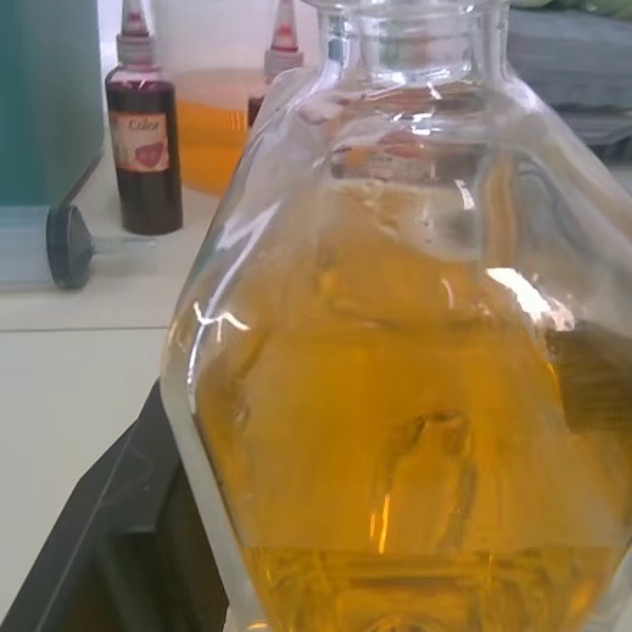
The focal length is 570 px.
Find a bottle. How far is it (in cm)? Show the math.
Pixel: (141, 94)
Endpoints: (108, 110), (173, 102)
Size in pixels = √((173 - 108)² + (110 - 102)²) = 65 px
Real size ≈ 3.6 cm
Depth = focal length · real size / size in pixels = 570 · 3.6 / 65 = 31.6 cm
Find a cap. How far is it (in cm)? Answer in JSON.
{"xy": [134, 39], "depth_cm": 31.0}
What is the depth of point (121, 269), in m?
0.31
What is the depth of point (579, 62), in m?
0.32
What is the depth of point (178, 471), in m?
0.06
